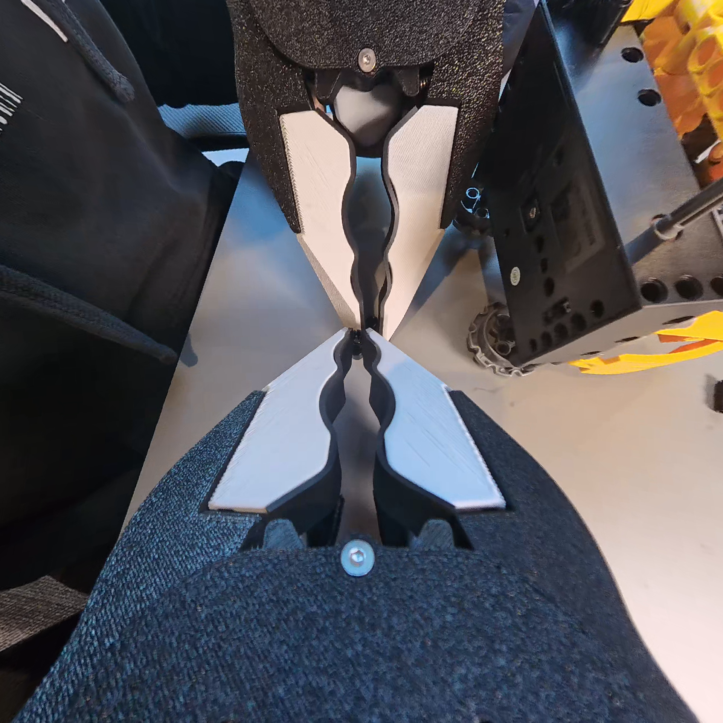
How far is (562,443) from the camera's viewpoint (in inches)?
5.80

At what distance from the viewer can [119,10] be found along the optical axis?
0.193 meters

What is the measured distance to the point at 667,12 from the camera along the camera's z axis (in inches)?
3.46

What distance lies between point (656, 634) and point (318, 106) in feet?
0.812

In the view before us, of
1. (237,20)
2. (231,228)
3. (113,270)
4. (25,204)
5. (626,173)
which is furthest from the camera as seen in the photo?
(231,228)

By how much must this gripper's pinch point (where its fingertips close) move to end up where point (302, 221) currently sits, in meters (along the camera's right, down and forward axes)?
(-0.025, -0.045, -0.024)

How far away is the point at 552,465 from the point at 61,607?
1.172m

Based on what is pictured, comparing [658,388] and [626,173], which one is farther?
[658,388]

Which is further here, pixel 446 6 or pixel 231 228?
pixel 231 228

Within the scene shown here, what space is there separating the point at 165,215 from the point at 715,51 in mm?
221

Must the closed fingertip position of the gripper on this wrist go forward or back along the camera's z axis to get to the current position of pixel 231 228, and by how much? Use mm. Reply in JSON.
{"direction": "forward", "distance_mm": 54}

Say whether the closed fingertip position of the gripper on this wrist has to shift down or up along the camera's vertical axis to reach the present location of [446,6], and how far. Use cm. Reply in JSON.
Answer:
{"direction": "up", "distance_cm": 9.5}

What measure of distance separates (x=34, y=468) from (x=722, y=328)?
29.5cm

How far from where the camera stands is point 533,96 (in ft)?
0.335

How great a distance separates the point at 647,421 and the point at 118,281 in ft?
0.874

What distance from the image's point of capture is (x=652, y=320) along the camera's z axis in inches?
3.09

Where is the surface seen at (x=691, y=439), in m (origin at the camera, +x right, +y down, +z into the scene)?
(0.156, 0.037, 0.143)

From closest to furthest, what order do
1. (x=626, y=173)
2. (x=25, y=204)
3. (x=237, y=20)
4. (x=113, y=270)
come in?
(x=626, y=173) → (x=237, y=20) → (x=25, y=204) → (x=113, y=270)

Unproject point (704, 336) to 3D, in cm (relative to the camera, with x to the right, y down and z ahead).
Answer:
(12.1, -0.9, 10.7)

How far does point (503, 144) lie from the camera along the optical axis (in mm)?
124

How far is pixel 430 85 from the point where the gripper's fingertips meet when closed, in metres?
0.098

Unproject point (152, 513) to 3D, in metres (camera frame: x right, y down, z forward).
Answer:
(-0.043, 0.031, 0.062)

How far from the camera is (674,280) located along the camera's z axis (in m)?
0.070

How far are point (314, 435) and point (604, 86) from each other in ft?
0.411

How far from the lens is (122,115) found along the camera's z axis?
6.29 inches

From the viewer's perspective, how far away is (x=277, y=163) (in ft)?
0.387
